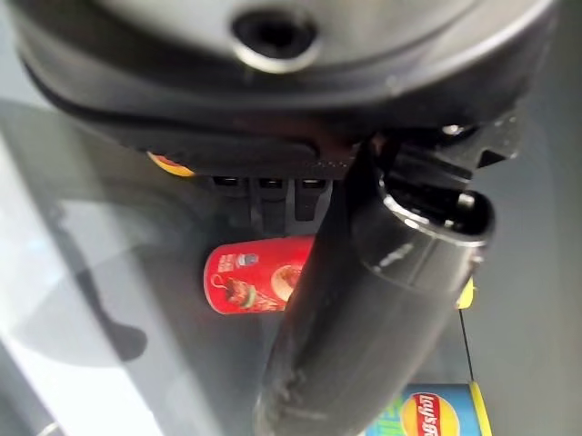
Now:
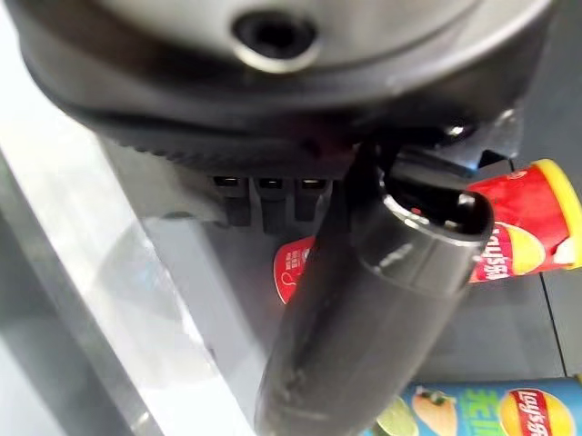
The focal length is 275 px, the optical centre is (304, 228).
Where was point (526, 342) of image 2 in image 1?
[442, 349]
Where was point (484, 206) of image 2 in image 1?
on the gripper
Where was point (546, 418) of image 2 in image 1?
[437, 420]
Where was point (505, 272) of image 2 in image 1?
hidden
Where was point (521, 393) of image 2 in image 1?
[421, 397]
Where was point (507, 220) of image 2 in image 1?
hidden
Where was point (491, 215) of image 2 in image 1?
on the gripper
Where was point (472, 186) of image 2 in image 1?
hidden
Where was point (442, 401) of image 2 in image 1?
hidden
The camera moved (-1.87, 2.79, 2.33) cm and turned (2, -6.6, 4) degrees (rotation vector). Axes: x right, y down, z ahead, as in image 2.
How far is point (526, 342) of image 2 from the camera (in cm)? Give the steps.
Same point in image 1: (442, 349)
Lens distortion: small
Corrected for the turn = (442, 349) rotated by (-2, 6.6, -4) degrees = (496, 358)
Shift in x = 496 - 526 = -30 px
Pixels from centre = 496 - 304 = 192 px
Depth = (focal length × move right - pixels from centre × move ahead) / shift = (275 × (-1.87) - 192 × 2.33) / (-30) = (-514.25 - 447.36) / (-30) = -961.61 / (-30) = 32.1 cm
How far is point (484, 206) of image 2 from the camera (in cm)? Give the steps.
Same point in image 1: it moves with the camera, so can't triangulate
Depth by eye ≈ 6.2 cm
